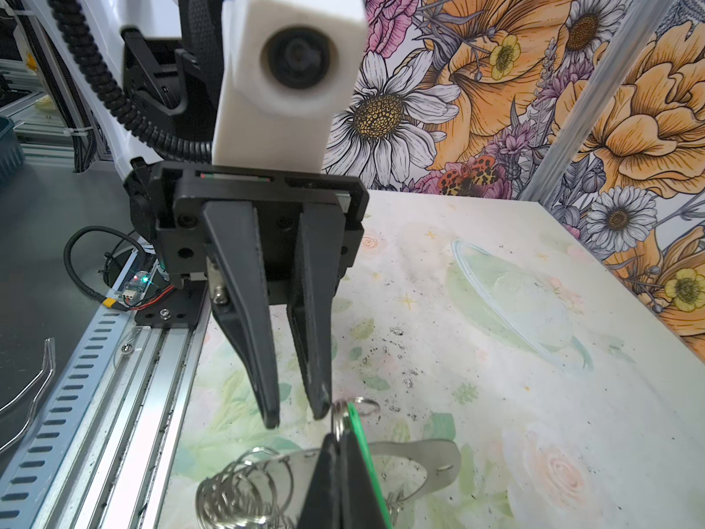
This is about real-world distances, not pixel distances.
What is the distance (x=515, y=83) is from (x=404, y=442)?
683 mm

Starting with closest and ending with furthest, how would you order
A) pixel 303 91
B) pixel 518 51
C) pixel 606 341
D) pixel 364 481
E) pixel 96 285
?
pixel 364 481 → pixel 303 91 → pixel 96 285 → pixel 606 341 → pixel 518 51

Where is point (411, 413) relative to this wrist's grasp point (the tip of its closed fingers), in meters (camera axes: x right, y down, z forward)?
(0.068, 0.100, 0.232)

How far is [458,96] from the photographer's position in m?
0.642

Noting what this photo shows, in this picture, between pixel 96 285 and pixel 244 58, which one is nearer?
pixel 244 58

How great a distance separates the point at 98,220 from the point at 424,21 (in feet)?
2.116

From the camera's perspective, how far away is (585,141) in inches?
27.91

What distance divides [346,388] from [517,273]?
0.384 m

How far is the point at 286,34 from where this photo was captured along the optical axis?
0.079 metres

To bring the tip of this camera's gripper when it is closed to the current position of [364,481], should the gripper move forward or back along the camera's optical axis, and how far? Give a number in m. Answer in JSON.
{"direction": "back", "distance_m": 0.024}

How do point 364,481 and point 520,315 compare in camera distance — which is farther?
point 520,315

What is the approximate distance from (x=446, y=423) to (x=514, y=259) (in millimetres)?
362

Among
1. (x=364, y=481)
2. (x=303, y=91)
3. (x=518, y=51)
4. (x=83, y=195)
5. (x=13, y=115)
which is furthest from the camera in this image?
(x=13, y=115)

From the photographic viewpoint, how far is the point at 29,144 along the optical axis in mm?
586

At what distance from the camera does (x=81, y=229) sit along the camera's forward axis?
0.398 meters

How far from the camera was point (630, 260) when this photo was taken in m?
0.606

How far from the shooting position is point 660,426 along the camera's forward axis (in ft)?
1.213

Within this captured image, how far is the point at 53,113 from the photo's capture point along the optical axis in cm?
68.3

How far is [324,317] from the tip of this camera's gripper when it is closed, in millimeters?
42

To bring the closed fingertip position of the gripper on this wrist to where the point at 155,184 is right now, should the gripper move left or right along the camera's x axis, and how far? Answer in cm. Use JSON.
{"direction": "left", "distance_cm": 8.0}

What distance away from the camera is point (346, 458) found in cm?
7.6

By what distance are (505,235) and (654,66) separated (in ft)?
1.239

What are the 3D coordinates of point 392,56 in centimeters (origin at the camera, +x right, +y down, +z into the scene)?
(7.4, -36.9, 58.4)

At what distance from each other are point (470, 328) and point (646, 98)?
565 millimetres

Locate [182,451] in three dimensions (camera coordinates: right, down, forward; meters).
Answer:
(-0.159, 0.162, 0.261)

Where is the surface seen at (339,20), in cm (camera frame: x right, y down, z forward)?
(-0.4, -5.8, 7.8)

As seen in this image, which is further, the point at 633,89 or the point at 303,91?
the point at 633,89
